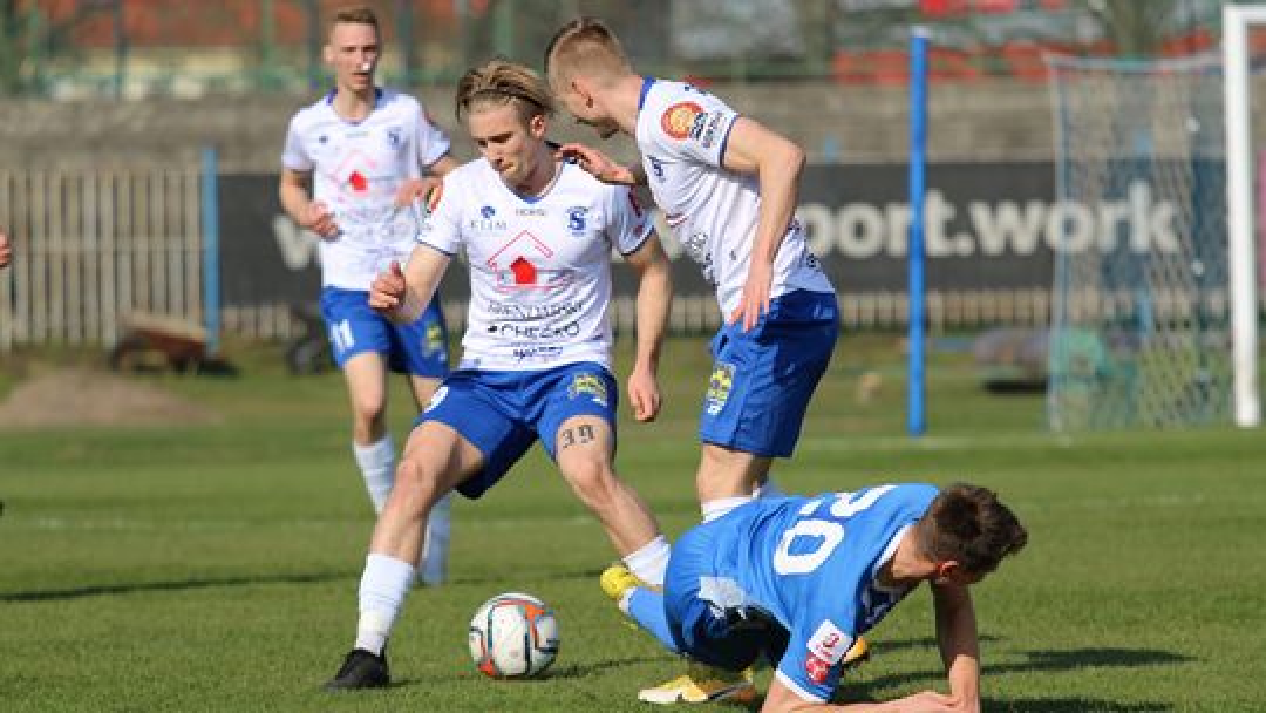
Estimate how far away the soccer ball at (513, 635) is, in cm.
1731.2
